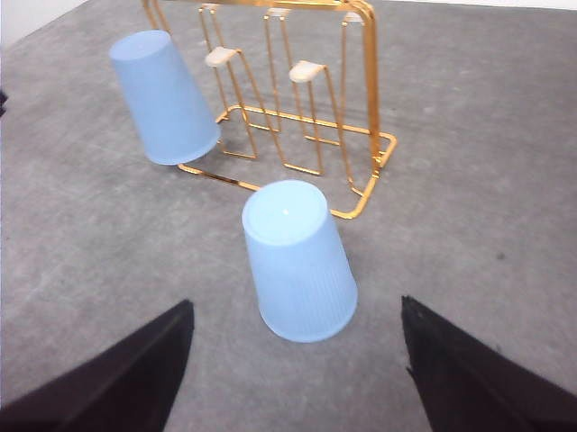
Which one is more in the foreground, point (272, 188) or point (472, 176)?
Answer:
point (272, 188)
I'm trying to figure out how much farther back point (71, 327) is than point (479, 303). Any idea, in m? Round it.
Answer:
0.05
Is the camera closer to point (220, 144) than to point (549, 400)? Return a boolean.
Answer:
false
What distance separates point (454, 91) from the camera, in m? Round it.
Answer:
0.48
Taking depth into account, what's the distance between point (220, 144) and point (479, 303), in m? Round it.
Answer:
0.33
